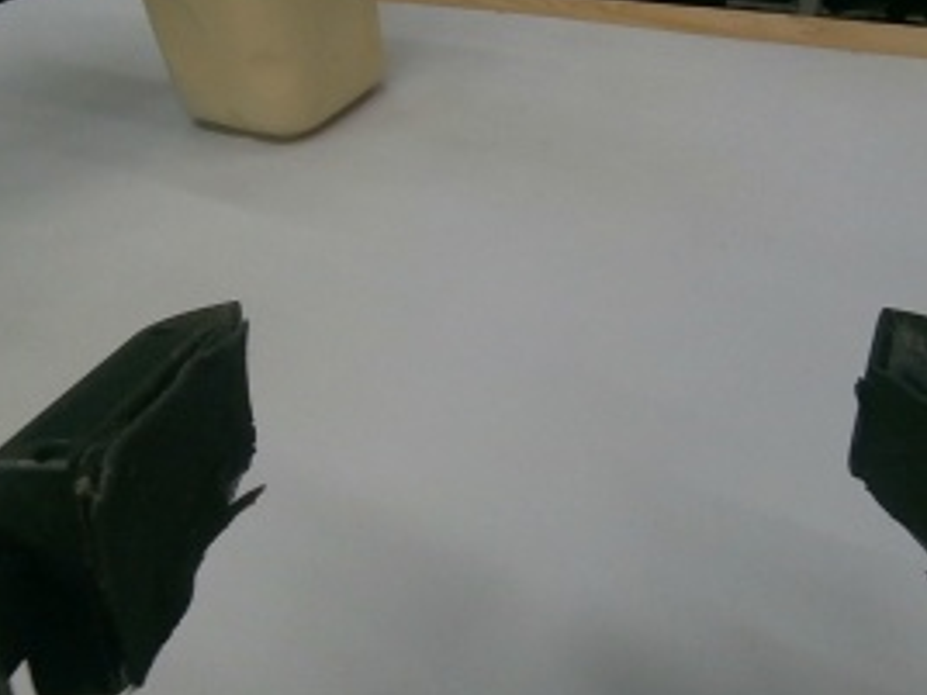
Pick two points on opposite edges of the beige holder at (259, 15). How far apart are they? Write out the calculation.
Physical size ≈ 9.8 cm
Edge pixels: (150, 15), (375, 15)
Size in pixels = 375 − 150 = 225 px
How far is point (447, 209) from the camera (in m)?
0.290
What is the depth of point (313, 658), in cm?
16.0
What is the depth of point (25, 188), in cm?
33.9
